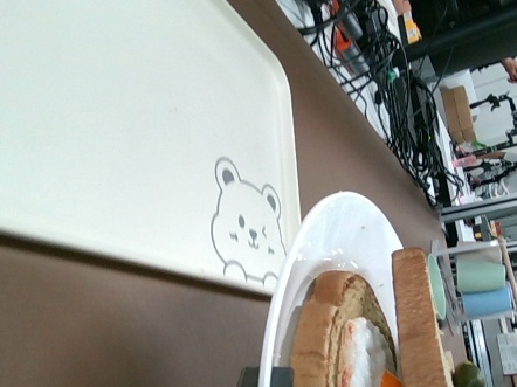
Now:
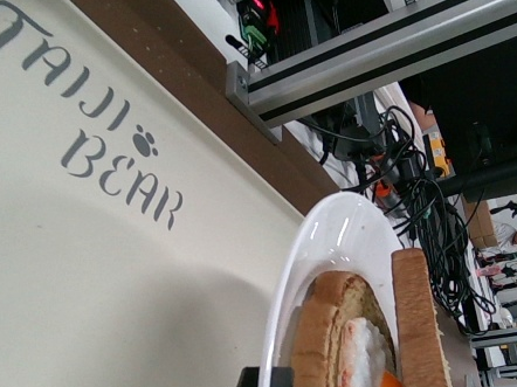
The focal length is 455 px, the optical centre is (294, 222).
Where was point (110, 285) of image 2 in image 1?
[41, 7]
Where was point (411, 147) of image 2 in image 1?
[373, 3]
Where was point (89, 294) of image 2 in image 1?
[20, 5]
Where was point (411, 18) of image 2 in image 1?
out of view
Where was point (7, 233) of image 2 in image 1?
out of view
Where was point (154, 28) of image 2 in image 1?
out of view
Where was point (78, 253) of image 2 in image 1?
out of view
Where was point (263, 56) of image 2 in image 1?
out of view
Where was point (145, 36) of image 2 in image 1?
out of view
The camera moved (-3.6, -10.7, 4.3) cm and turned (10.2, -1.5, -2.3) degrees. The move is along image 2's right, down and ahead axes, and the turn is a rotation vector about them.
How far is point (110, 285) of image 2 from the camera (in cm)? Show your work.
In image 1: (41, 7)
Lens distortion: small
Without the rotation = (41, 7) rotated by (-10.2, 1.5, 2.3) degrees = (79, 93)
Disparity in y = 93 - 285 = -192 px
Pixels from centre = 93 - 222 = -129 px
Depth = (focal length * move down - pixels from centre * move ahead) / disparity = (455 * (-10.7) - (-129) * 4.3) / (-192) = (-4868.5 - (-554.7)) / (-192) = -4313.8 / (-192) = 22.5 cm
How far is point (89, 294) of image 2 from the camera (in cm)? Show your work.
In image 1: (20, 5)
Lens distortion: small
Without the rotation = (20, 5) rotated by (-10.2, 1.5, 2.3) degrees = (60, 90)
Disparity in y = 90 - 294 = -204 px
Pixels from centre = 90 - 222 = -132 px
Depth = (focal length * move down - pixels from centre * move ahead) / disparity = (455 * (-10.7) - (-132) * 4.3) / (-204) = (-4868.5 - (-567.6)) / (-204) = -4300.9 / (-204) = 21.1 cm
